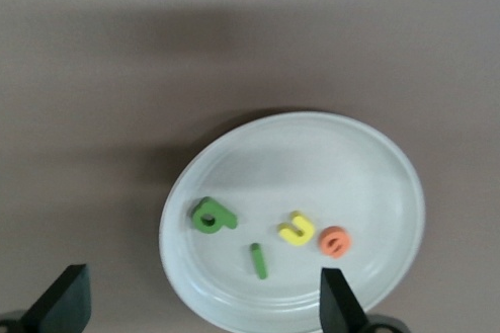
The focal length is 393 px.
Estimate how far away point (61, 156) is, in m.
0.285
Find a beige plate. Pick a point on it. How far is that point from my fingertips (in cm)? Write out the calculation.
Where the fingertips would meet: pixel (208, 275), depth ≈ 16.4 cm
Beige plate: pixel (385, 191), depth ≈ 30.1 cm
Forward = object depth − fingertip depth = 30.1 − 16.4 = 13.7 cm
Right of the fingertips ≈ 12.7 cm
Down from the fingertips ≈ -1.5 cm
Distance = √(forward² + right² + down²) = √(13.7² + 12.7² + (-1.5)²) = 18.7 cm
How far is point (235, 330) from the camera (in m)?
0.317
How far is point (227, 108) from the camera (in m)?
0.281
